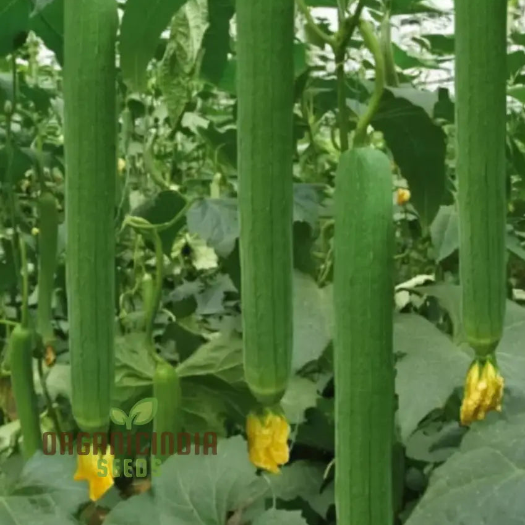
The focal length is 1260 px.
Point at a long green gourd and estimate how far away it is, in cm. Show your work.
Location: (46, 264)
Edges: (45, 345), (49, 192)
Size in the image = √((49 − 45)² + (345 − 192)²) = 153 px
Physical size ≈ 21.7 cm
Depth = focal length × physical size ÷ size in the image = 1260 × 21.7 ÷ 153 = 178.7 cm
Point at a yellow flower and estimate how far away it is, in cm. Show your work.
Location: (481, 391)
Edges: (469, 425), (491, 357)
Size in the image = √((491 − 469)² + (425 − 357)²) = 71 px
Physical size ≈ 6.3 cm
Depth = focal length × physical size ÷ size in the image = 1260 × 6.3 ÷ 71 = 111.8 cm
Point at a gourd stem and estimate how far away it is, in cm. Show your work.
Location: (376, 82)
Edges: (360, 145), (368, 21)
Size in the image = √((368 − 360)² + (145 − 21)²) = 124 px
Physical size ≈ 12.0 cm
Depth = focal length × physical size ÷ size in the image = 1260 × 12.0 ÷ 124 = 121.9 cm
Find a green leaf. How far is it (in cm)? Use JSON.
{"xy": [183, 52], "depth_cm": 154.2}
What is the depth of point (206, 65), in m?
1.576
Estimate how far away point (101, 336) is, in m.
1.138
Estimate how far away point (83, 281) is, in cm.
113.5
